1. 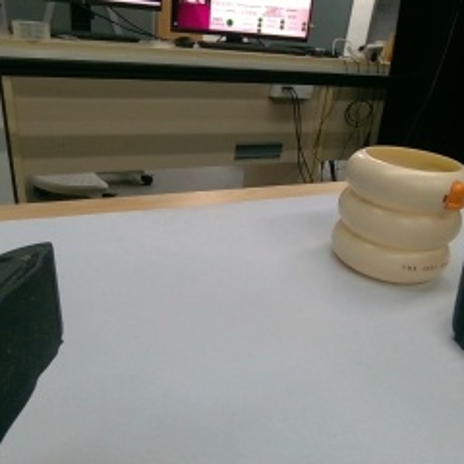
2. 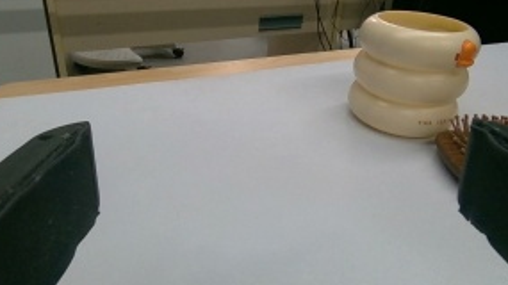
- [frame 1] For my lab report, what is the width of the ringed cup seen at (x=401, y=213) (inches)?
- ~3.9 in
